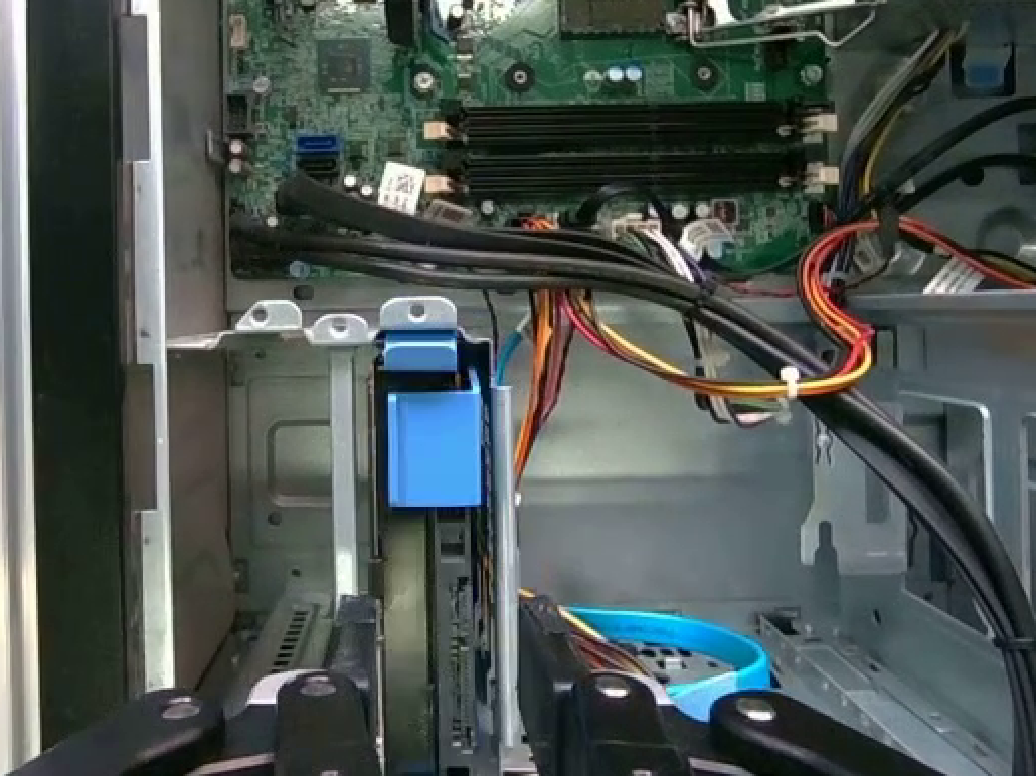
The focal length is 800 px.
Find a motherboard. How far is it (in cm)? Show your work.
Position in the image: (463, 45)
Edge pixels: (226, 37), (824, 41)
Apparent span = √((824 - 226)² + (41 - 37)²) = 598 px
Real span ≈ 24.3 cm
Depth = focal length × real span / apparent span = 800 × 24.3 / 598 = 32.5 cm
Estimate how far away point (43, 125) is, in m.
0.167
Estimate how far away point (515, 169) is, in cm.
31.6
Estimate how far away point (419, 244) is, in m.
0.254
